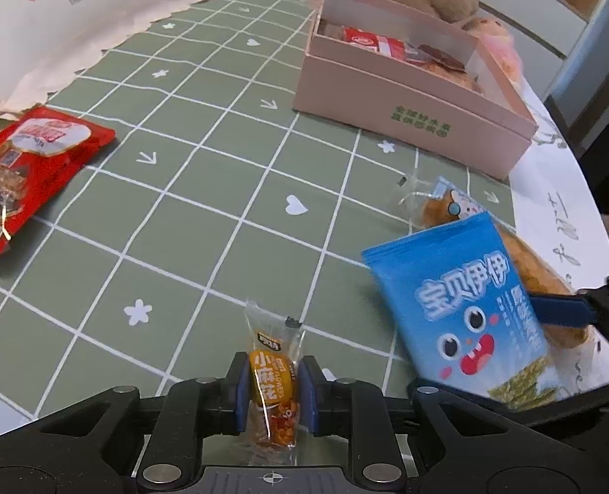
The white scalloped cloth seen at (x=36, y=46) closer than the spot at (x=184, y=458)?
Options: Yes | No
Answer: No
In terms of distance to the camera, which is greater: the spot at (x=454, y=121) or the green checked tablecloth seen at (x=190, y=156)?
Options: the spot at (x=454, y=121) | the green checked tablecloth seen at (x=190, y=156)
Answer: the spot at (x=454, y=121)
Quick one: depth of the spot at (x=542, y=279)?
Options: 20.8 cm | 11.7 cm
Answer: 20.8 cm
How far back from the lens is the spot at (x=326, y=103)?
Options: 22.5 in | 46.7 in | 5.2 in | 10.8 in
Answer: 10.8 in
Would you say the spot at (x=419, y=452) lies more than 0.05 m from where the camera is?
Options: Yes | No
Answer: Yes
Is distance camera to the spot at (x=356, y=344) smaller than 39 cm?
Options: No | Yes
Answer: Yes
